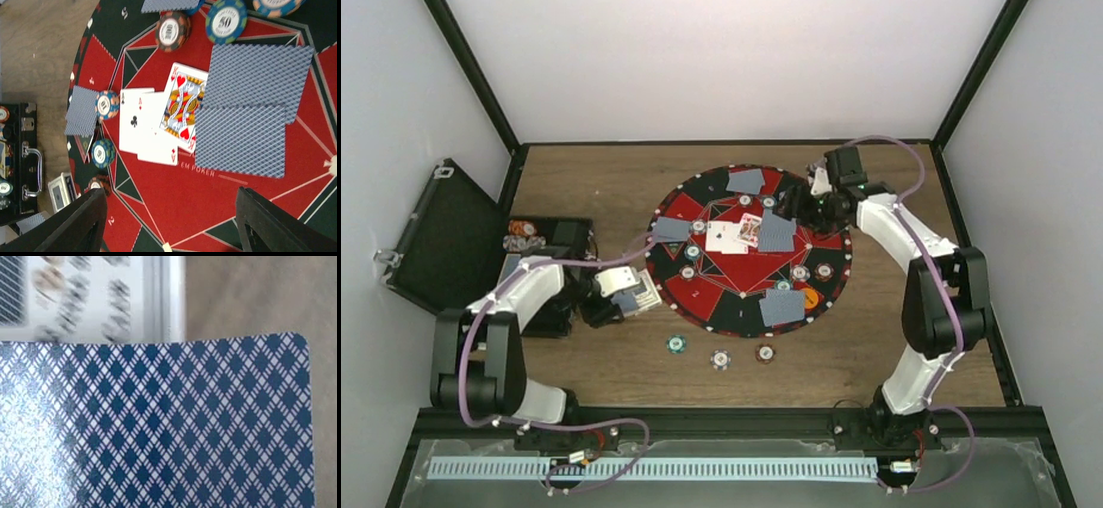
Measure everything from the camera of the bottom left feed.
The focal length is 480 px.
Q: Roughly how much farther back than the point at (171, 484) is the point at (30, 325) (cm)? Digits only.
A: 3.0
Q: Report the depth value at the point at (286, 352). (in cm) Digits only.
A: 7.6
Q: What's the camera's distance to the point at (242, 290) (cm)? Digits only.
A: 12.9
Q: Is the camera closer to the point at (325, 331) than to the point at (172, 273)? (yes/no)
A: No
